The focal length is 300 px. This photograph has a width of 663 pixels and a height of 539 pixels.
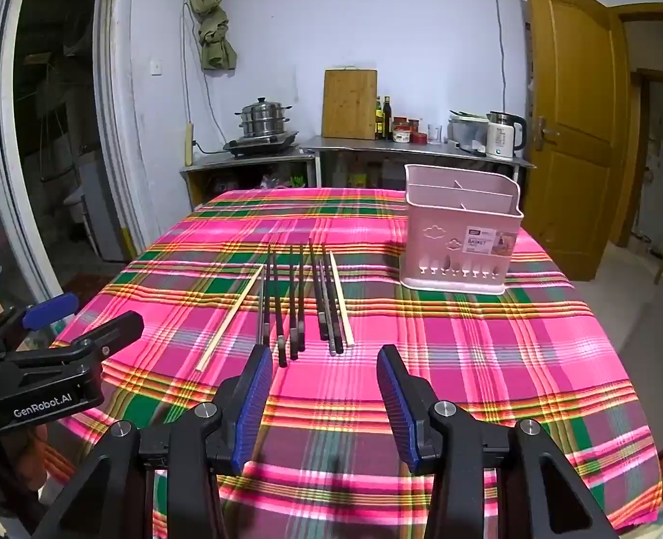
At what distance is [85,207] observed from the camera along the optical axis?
175.6cm

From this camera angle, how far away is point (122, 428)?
0.06 metres

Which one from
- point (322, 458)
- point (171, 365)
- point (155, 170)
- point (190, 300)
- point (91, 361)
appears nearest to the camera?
point (91, 361)

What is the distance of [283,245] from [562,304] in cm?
44.5

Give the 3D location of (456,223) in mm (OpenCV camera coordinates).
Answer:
(145, -54, 319)

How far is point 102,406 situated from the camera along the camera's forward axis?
8.22 inches

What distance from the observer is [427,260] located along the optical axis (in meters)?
0.35

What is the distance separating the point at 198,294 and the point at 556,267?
562 mm

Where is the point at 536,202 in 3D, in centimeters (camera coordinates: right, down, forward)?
(115.4, -38.6, 134.6)

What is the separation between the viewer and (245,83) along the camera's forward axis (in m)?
1.58

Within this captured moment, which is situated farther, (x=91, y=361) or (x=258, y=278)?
(x=258, y=278)

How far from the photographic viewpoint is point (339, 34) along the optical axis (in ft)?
4.50

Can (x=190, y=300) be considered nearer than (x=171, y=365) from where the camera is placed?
No

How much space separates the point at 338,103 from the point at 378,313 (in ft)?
5.30

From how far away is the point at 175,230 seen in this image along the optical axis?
0.57 m

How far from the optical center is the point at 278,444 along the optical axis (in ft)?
0.65

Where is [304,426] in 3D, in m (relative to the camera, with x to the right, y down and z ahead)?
(-0.021, 0.126, 0.214)

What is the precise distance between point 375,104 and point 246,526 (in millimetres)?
1807

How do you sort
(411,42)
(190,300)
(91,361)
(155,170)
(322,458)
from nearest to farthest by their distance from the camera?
(91,361) → (322,458) → (190,300) → (155,170) → (411,42)

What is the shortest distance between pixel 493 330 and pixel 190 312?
14.46 inches

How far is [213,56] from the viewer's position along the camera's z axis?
4.508 feet

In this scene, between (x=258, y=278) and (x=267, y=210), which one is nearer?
(x=258, y=278)

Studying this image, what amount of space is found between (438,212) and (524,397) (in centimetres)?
21.8
